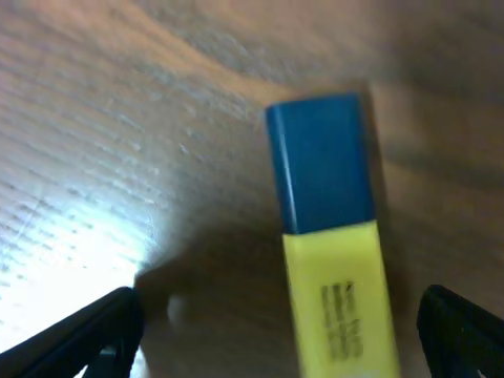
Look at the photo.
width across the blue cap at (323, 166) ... 2 cm.
